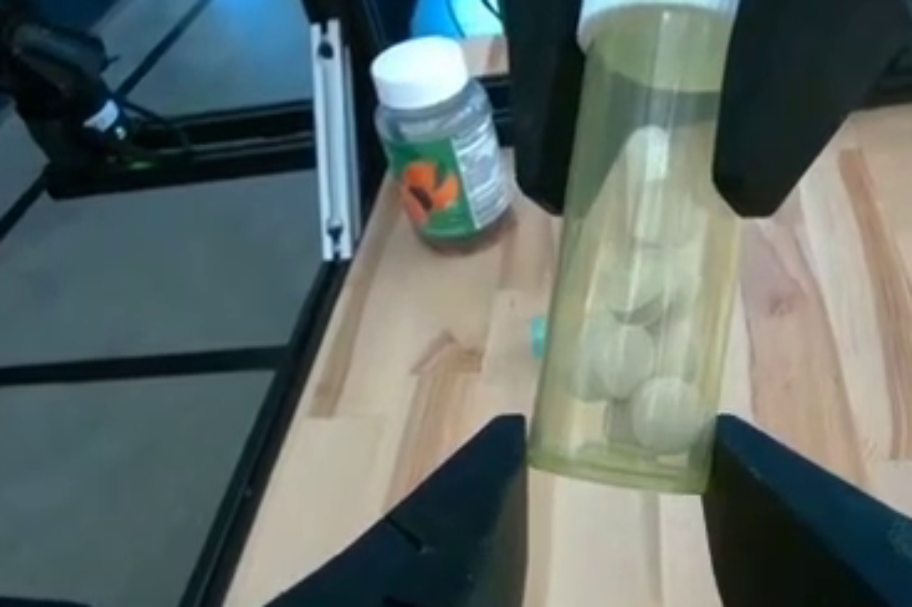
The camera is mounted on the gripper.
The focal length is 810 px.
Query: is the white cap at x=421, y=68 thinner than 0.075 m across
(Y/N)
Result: Y
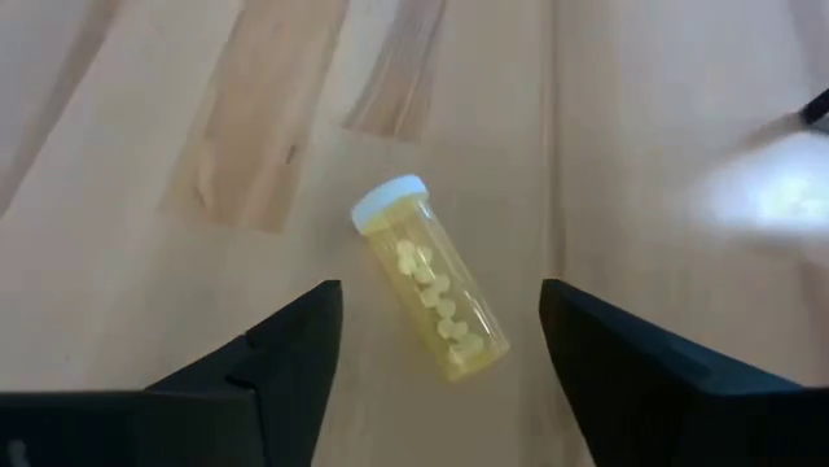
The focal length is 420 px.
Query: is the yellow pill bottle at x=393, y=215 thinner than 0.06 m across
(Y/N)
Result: Y
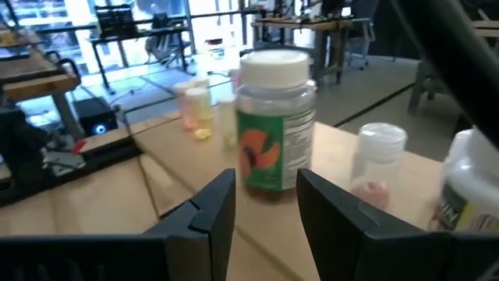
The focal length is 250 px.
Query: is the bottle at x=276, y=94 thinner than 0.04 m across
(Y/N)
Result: N
